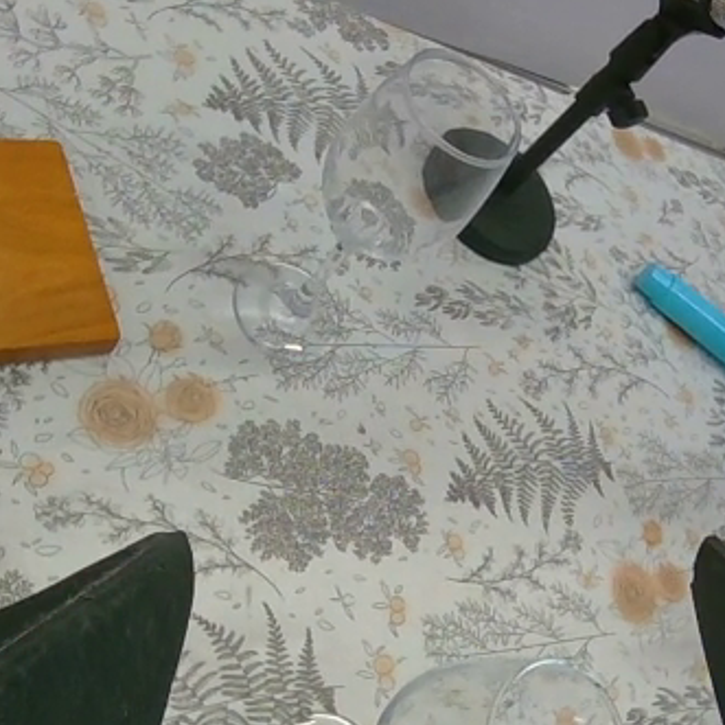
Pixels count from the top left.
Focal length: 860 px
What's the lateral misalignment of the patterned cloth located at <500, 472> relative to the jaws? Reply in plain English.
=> Looks like 1.3 inches right.
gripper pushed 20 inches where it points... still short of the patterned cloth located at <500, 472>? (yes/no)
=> No
